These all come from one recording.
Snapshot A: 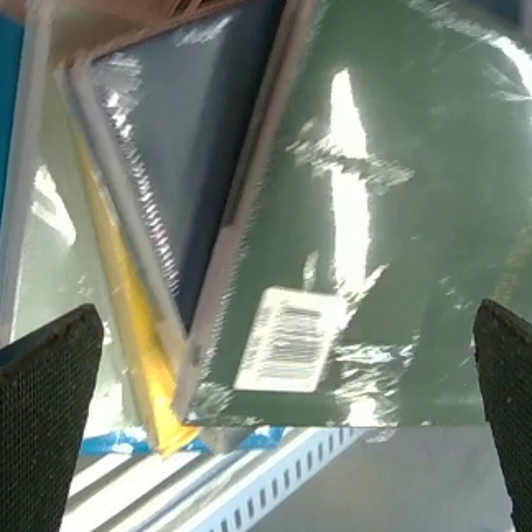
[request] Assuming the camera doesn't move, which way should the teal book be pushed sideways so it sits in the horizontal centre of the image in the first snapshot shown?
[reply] Left
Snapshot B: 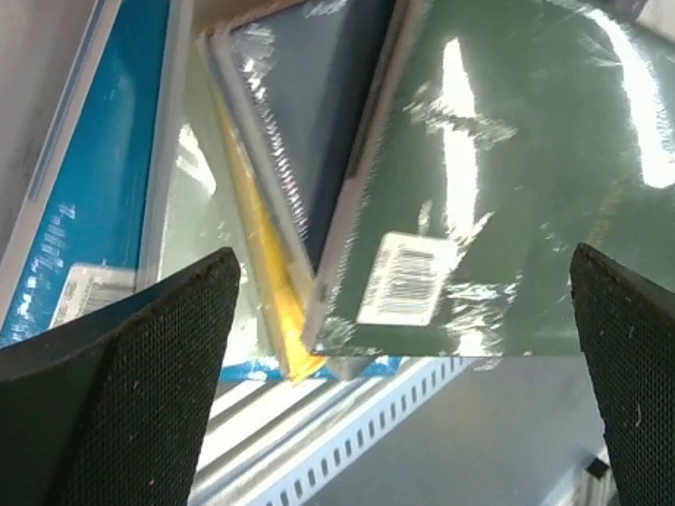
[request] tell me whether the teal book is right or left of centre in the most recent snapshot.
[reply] Right
